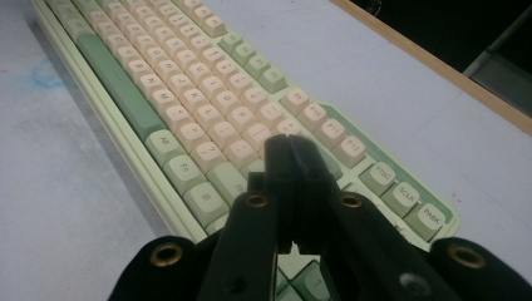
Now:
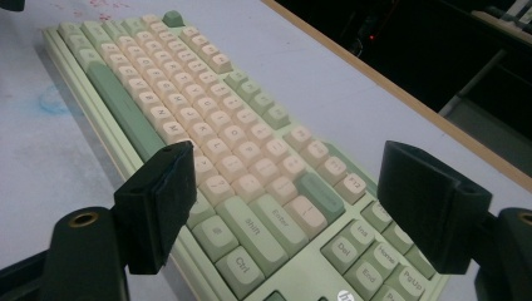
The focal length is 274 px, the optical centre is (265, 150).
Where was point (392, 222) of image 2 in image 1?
[392, 185]
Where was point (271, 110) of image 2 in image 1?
[267, 74]
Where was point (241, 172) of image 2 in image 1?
[233, 138]
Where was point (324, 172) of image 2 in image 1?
[321, 135]
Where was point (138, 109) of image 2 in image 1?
[129, 79]
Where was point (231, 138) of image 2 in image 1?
[223, 104]
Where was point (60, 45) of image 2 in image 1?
[49, 16]
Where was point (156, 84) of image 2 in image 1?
[146, 52]
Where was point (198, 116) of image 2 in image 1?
[190, 82]
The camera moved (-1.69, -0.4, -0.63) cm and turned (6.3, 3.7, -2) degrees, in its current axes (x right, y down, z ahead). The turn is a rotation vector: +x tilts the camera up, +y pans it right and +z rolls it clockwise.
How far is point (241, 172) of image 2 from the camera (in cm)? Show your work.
In image 1: (233, 138)
Lens distortion: small
Without the rotation = (233, 138) rotated by (-6.3, -3.7, 2) degrees = (215, 167)
Parallax in x = 215 - 241 = -26 px
Pixels from centre = 215 - 265 = -50 px
Depth = (focal length · move right - pixels from centre · move ahead) / parallax = (274 · (-1.69) - (-50) · (-0.63)) / (-26) = (-463.06 - 31.5) / (-26) = -494.56 / (-26) = 19.0 cm
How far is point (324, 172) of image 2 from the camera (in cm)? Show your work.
In image 1: (321, 135)
Lens distortion: small
Without the rotation = (321, 135) rotated by (-6.3, -3.7, 2) degrees = (303, 167)
Parallax in x = 303 - 324 = -21 px
Pixels from centre = 303 - 265 = 38 px
Depth = (focal length · move right - pixels from centre · move ahead) / parallax = (274 · (-1.69) - 38 · (-0.63)) / (-21) = (-463.06 - (-23.94)) / (-21) = -439.12 / (-21) = 20.9 cm
